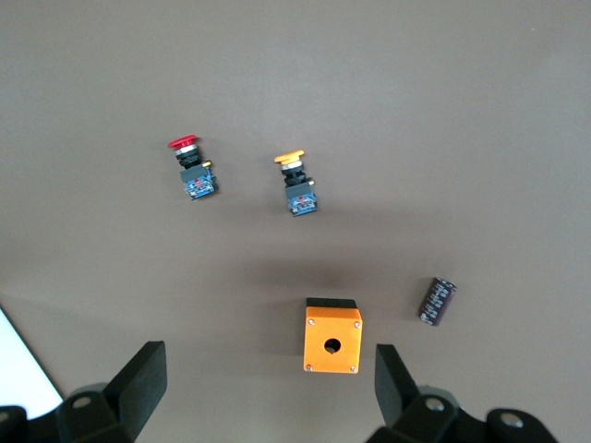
(1) Would you mind estimating how wide the orange box seen at [333, 328] is?
(A) 7 cm
(B) 71 cm
(C) 16 cm
(D) 33 cm
Solution: A
(2) Depth estimate for the orange box seen at [333, 328], please.
(A) 21 cm
(B) 46 cm
Solution: B
